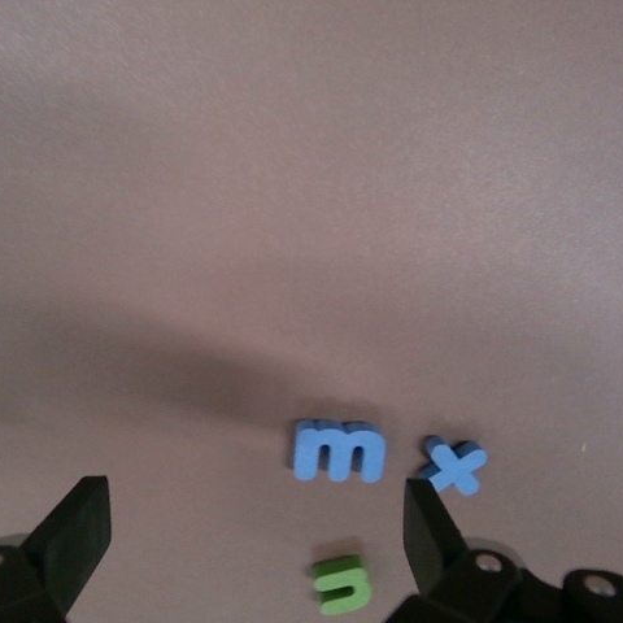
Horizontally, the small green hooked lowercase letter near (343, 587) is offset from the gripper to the right.
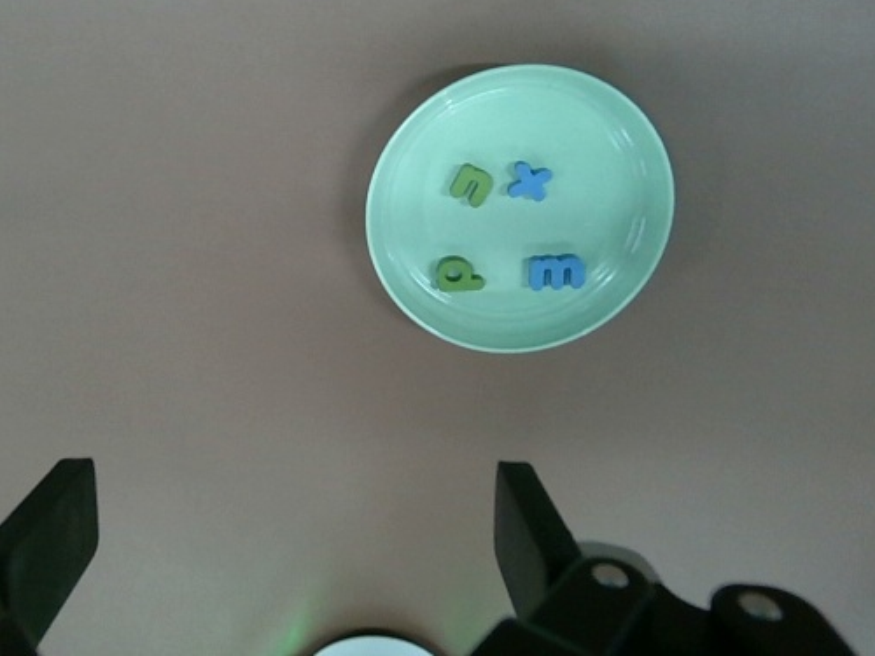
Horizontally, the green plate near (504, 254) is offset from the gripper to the right.
